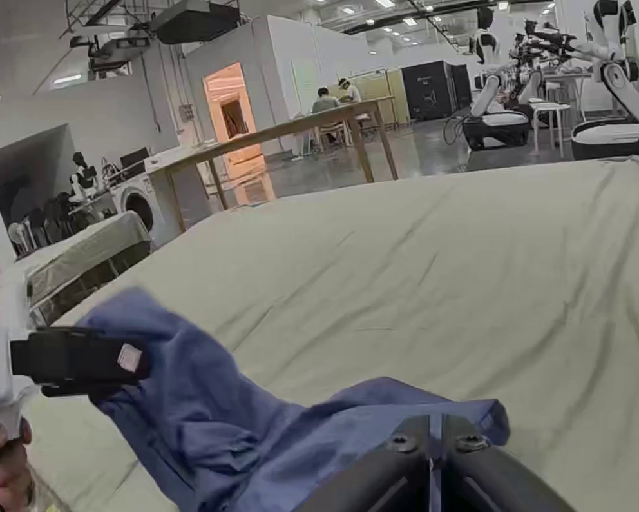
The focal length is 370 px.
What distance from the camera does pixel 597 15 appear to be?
147.9cm

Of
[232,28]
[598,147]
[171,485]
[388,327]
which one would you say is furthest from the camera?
[232,28]

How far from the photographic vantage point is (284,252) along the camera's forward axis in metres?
0.81

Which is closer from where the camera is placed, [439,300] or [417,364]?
[417,364]

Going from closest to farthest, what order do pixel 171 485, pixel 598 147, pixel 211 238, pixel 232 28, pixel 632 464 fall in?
pixel 632 464
pixel 171 485
pixel 211 238
pixel 598 147
pixel 232 28

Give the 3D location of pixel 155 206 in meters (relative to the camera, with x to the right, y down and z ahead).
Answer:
(-1.322, -0.379, 2.780)

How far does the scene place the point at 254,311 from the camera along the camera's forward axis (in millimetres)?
590

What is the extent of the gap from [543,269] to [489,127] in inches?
134.17

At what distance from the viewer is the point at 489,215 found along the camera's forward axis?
2.164ft

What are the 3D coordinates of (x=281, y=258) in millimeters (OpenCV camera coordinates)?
(-81, 5, 783)

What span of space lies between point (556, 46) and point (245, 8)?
732.6 cm

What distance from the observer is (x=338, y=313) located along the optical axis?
0.50 metres

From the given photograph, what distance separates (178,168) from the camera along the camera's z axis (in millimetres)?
2563

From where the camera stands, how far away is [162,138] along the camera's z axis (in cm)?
758.2

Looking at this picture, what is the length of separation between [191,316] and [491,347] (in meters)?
0.52

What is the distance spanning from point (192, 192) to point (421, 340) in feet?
9.66

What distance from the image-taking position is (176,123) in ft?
24.50

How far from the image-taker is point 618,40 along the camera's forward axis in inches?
56.38

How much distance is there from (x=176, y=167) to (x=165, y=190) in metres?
0.27

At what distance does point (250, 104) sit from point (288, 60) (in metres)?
1.19

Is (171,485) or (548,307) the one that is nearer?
(171,485)

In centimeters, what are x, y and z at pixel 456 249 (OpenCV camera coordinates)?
(22.0, -1.1, 56.2)

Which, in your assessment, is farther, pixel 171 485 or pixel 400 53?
pixel 400 53
